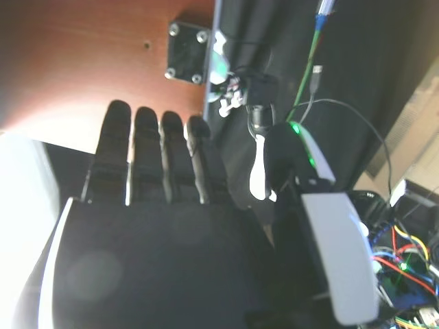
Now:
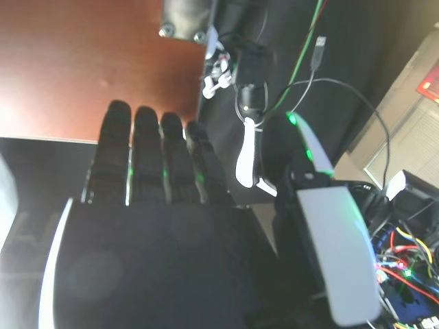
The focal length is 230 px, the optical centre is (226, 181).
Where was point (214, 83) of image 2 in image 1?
[228, 104]
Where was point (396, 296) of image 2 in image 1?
[392, 286]
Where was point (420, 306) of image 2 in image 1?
[416, 297]
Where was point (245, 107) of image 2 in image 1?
[256, 126]
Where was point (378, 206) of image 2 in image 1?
[381, 212]
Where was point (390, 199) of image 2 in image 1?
[392, 205]
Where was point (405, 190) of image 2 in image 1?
[404, 195]
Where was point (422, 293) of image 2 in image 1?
[417, 283]
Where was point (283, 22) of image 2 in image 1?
[293, 55]
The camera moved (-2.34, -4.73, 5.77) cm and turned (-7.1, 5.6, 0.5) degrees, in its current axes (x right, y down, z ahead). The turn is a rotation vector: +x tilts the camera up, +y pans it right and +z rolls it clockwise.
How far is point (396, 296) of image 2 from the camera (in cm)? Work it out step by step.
Match in image 1: (392, 286)
Lens distortion: too large to triangulate
Depth ≈ 29.5 cm
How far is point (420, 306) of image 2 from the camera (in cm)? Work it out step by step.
Match in image 1: (416, 297)
Lens distortion: too large to triangulate
Depth ≈ 28.7 cm
